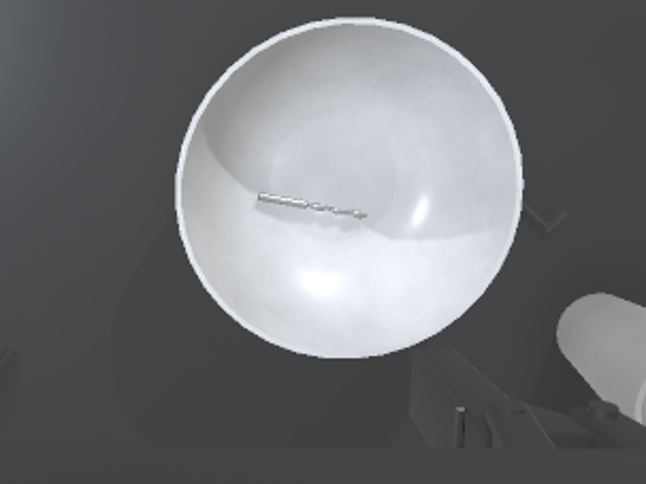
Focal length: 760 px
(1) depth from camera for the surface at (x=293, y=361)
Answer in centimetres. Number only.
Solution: 47.8
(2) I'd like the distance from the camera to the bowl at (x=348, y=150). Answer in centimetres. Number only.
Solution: 44.9
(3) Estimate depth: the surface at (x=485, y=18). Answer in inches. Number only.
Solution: 17.6
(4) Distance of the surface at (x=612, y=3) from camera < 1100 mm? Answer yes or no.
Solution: yes
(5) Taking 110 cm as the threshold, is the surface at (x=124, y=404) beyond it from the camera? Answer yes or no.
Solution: no
